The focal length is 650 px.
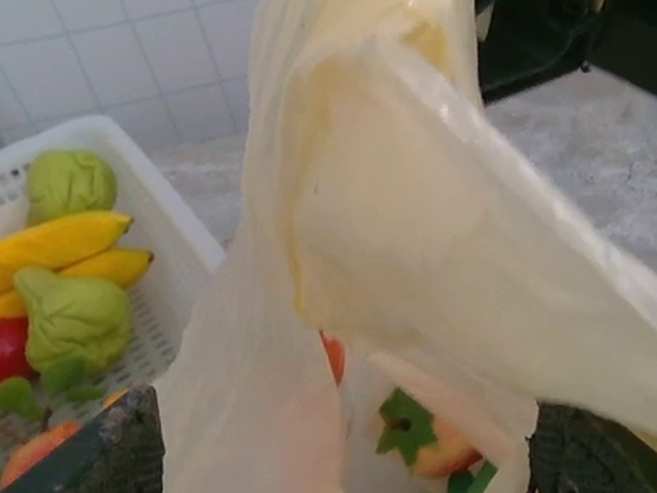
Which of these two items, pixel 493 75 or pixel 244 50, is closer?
pixel 493 75

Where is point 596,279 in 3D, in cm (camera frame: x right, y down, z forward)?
(3.0, 0.4, 7.2)

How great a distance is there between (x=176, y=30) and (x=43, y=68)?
16.0cm

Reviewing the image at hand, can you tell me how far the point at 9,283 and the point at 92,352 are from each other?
0.104 meters

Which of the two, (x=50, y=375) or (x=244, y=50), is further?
(x=244, y=50)

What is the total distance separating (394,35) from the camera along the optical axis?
72 mm

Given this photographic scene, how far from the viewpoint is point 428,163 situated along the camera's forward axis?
0.076m

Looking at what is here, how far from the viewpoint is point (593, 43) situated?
140mm

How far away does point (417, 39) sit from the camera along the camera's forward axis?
0.240 ft

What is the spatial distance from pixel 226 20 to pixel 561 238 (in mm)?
658

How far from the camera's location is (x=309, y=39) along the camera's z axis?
76 mm

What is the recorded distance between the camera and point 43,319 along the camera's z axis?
1.355 feet

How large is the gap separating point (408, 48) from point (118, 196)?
466mm

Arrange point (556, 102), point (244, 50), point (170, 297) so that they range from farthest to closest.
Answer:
1. point (244, 50)
2. point (556, 102)
3. point (170, 297)

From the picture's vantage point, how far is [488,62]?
0.133m

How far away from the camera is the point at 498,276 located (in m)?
0.078

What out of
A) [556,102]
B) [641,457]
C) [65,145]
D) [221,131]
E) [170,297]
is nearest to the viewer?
[641,457]

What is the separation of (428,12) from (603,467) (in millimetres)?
54

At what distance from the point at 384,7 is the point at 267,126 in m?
0.023

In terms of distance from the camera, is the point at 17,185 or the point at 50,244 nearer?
the point at 50,244

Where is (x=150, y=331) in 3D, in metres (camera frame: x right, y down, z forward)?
(-0.127, 0.060, 0.472)

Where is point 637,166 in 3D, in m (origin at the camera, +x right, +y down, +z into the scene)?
(0.242, -0.062, 0.499)

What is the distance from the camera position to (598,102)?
0.572 m
